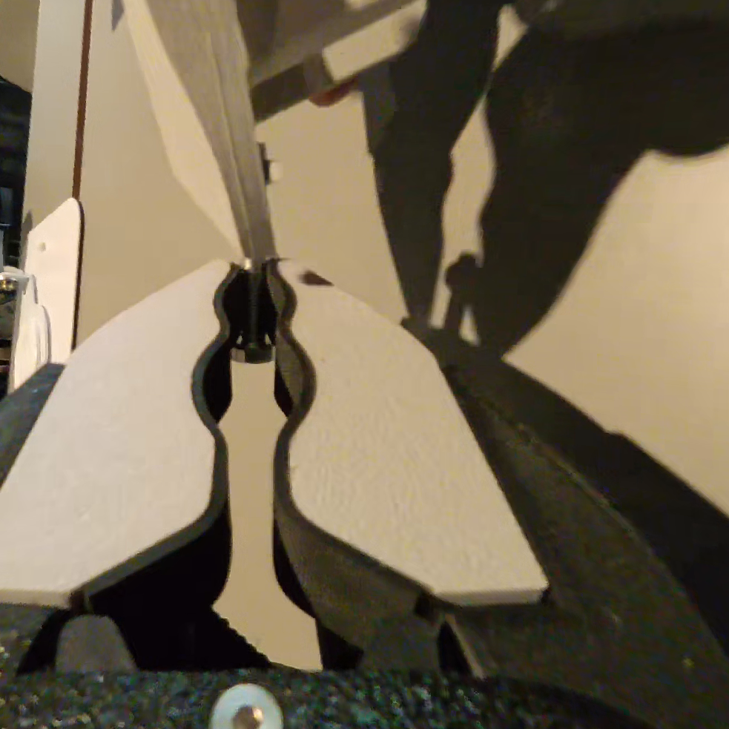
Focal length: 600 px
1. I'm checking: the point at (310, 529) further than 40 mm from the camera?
Yes.
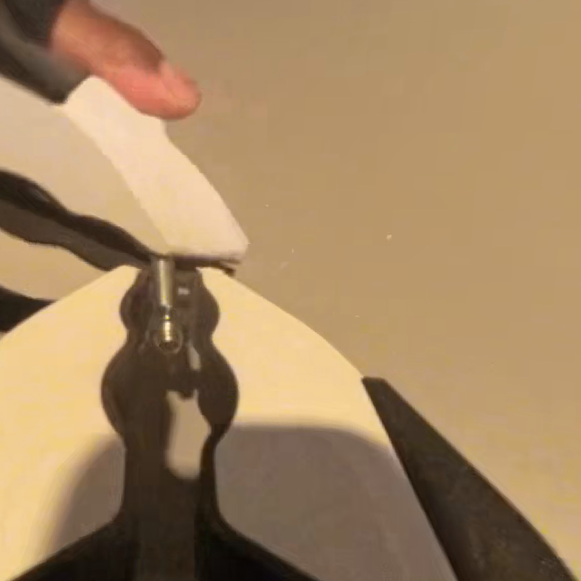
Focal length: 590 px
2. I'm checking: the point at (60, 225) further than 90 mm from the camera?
Yes.
